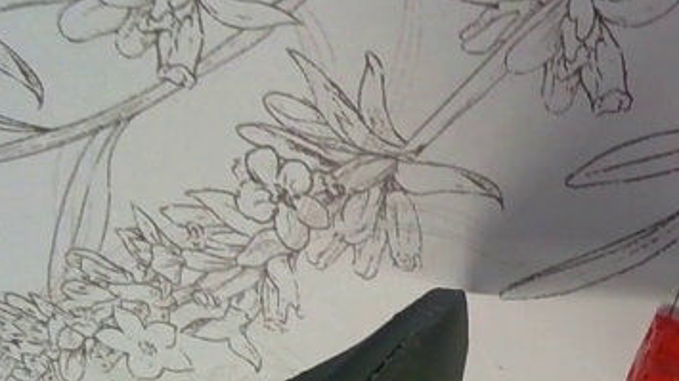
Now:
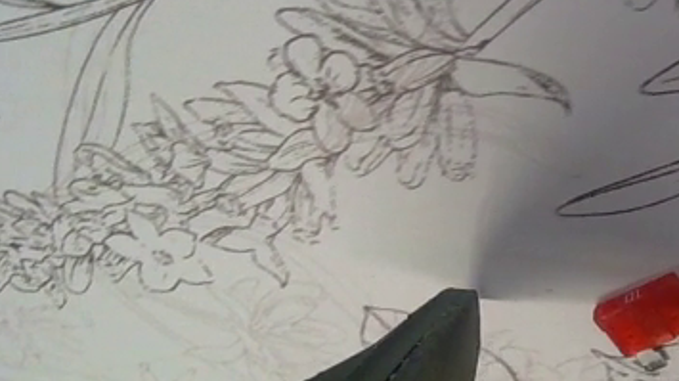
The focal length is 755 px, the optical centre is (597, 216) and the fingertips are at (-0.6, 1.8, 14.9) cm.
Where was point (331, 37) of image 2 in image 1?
[286, 147]
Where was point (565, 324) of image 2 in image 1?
out of view
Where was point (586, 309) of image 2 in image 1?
out of view
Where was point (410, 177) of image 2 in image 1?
[364, 268]
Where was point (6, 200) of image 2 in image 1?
[6, 301]
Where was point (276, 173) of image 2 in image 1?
[244, 269]
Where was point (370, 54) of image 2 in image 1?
[321, 161]
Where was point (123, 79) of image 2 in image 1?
[105, 190]
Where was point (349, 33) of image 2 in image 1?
[301, 143]
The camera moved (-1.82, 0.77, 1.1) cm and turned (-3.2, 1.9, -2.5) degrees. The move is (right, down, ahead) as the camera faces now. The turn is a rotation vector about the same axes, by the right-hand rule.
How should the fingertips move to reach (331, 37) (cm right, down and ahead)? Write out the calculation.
Match in image 1: (286, 147)
Lens distortion: small
Corrected for the turn = (286, 147) rotated by (3.2, -1.9, 2.5) degrees = (258, 89)
Parallax in x = 258 - 331 = -73 px
Pixels from centre = 258 - 597 = -339 px
Depth = (focal length * move right - pixels from centre * move ahead) / parallax = (755 * (-1.82) - (-339) * 1.1) / (-73) = (-1374.1 - (-372.9)) / (-73) = -1001.2 / (-73) = 13.7 cm
Right of the camera = (x - centre x) * depth / focal length = (331 - 597) * 13.7 / 755 = -4.8 cm
Down from the camera = (y - centre y) * depth / focal length = (37 - 216) * 13.7 / 755 = -3.2 cm
From the fingertips = (right, down, depth) - fingertips = (-4.8, -3.2, 13.7) - (-0.6, 1.8, 14.9) = (-4.2, -5.0, -1.2) cm
Between the fingers? no
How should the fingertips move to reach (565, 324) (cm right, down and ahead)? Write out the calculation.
Match in image 1: out of view, so can't triangulate
Depth by eye: about 15.7 cm
Right of the camera = (x - centre x) * depth / focal length = (565 - 597) * 15.7 / 755 = -0.7 cm
Down from the camera = (y - centre y) * depth / focal length = (324 - 216) * 15.7 / 755 = 2.2 cm
From the fingertips = (right, down, depth) - fingertips = (-0.7, 2.2, 15.7) - (-0.6, 1.8, 14.9) = (-0.1, 0.4, 0.8) cm
Between the fingers? yes
